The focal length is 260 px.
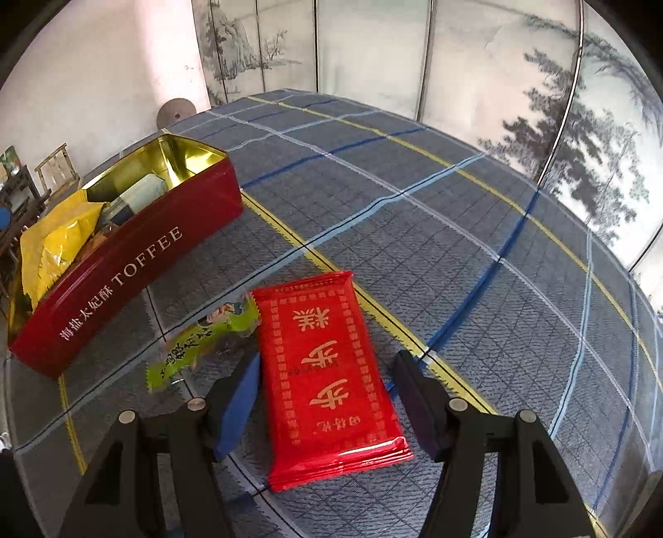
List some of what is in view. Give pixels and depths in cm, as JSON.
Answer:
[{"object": "green snack stick", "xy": [203, 344], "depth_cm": 12.7}, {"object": "red packet", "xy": [327, 373], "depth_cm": 10.9}]

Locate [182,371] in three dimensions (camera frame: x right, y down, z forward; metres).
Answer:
(-0.082, 0.048, 0.122)

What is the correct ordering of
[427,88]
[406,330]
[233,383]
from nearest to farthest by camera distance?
[233,383] → [406,330] → [427,88]

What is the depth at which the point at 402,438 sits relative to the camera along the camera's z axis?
9.1 cm

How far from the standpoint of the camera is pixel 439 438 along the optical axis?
0.06 meters

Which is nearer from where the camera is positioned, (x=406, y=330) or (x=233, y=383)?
(x=233, y=383)

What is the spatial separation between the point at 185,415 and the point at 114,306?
137 mm

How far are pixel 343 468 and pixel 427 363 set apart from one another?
71 mm

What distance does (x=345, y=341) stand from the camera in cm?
11.9

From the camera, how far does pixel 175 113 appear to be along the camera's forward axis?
6.225 feet

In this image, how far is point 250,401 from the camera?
94mm

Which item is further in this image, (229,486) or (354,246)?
(354,246)

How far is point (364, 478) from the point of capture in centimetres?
9.2

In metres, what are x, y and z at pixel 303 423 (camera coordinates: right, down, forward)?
(-0.010, 0.057, 0.095)

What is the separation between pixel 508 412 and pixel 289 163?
289 mm

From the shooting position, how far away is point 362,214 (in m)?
0.20

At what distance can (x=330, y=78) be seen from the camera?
0.81 metres

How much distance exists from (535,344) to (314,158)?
27.1 cm
